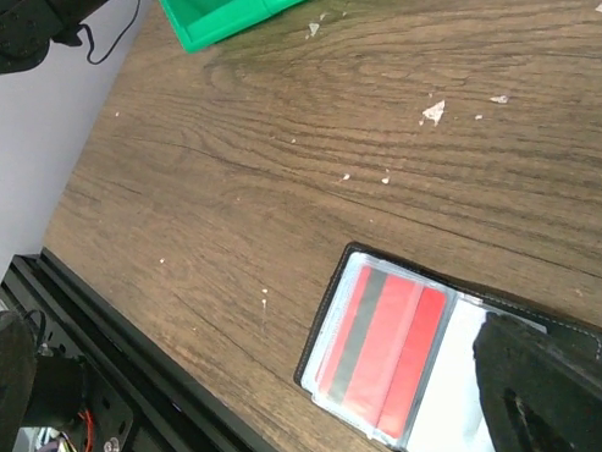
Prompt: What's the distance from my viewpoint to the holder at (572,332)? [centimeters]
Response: 23.3

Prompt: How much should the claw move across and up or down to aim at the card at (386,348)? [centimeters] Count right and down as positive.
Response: +7.9, +14.3

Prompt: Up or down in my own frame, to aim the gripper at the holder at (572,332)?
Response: down

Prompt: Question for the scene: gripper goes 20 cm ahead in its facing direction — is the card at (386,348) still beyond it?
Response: no

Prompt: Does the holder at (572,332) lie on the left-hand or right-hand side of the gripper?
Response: right

